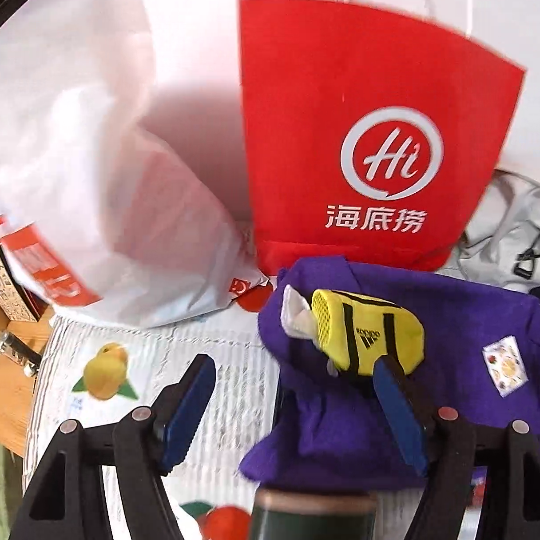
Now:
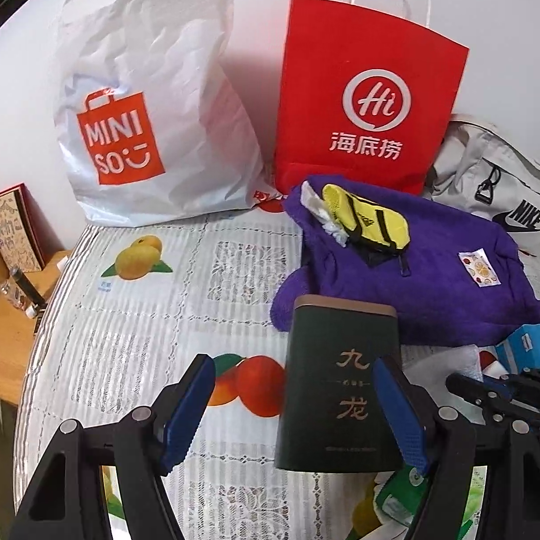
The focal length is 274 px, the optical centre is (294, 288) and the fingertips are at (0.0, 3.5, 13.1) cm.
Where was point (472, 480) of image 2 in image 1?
out of view
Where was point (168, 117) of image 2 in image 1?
[75, 249]
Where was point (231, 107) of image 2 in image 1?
[170, 196]
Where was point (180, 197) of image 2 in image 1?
[131, 317]
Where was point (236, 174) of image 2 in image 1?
[197, 278]
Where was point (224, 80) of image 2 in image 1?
[152, 157]
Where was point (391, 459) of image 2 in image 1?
out of view
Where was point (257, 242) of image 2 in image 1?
[232, 361]
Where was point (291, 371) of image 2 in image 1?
out of view
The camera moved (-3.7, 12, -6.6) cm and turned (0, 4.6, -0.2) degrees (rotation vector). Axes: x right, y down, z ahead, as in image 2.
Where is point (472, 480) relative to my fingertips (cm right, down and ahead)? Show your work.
Same point in image 1: out of view, so can't triangulate
Depth by eye ≈ 14.3 cm
Right of the camera ≈ 14.3 cm
Down from the camera ≈ 15.5 cm
Offset = (right, down, depth) − fingertips = (14.3, 15.5, 14.3) − (0.0, 3.5, 13.1) = (14.3, 12.0, 1.2) cm
Between the fingers? no
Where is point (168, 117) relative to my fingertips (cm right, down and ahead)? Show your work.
Same point in image 1: (75, 249)
Lens distortion: too large to triangulate
Depth by eye ≈ 17.9 cm
Right of the camera ≈ -10.6 cm
Down from the camera ≈ -14.4 cm
Offset = (right, down, depth) − fingertips = (-10.6, -14.4, 17.9) − (0.0, 3.5, 13.1) = (-10.6, -17.9, 4.8) cm
Between the fingers? no
